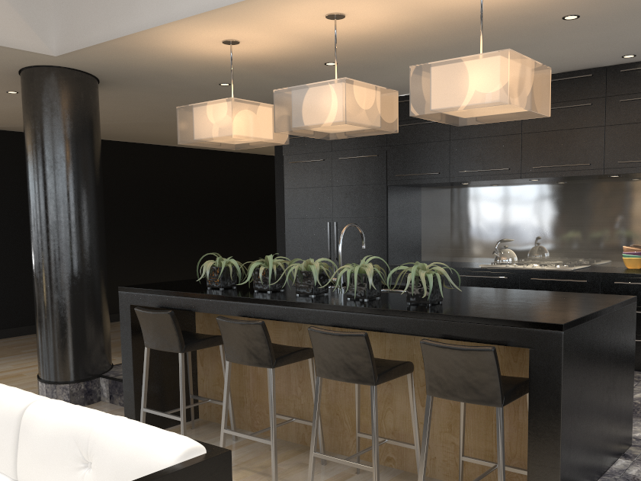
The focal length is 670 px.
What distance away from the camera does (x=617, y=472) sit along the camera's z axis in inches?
130

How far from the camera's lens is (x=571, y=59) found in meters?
5.37

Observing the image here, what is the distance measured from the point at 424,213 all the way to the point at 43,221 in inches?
156

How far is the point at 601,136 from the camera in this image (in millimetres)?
5634

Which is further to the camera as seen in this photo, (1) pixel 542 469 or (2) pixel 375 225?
(2) pixel 375 225

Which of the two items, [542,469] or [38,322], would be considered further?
[38,322]

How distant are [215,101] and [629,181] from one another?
3903 millimetres

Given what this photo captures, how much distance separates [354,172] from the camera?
723 cm

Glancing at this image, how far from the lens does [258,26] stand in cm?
437

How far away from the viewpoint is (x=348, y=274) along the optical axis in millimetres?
3693

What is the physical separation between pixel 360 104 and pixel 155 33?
1.55 meters

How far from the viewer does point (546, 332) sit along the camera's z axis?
9.23ft

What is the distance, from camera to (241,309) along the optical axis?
3.96 m

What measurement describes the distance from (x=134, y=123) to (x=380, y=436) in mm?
5901

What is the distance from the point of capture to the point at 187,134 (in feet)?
15.2

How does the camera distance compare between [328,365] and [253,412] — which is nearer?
[328,365]

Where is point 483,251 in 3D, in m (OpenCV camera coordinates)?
(1.72, 0.12, 7.06)

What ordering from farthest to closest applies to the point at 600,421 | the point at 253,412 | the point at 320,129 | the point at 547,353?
the point at 253,412
the point at 320,129
the point at 600,421
the point at 547,353

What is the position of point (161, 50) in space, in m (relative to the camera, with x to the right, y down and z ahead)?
(-1.14, -1.36, 4.96)

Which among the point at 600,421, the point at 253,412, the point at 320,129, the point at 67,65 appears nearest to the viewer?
the point at 600,421

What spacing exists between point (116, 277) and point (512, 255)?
20.7 feet

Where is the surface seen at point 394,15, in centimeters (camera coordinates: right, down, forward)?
(45, -136, 418)

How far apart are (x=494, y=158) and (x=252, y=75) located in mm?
2303
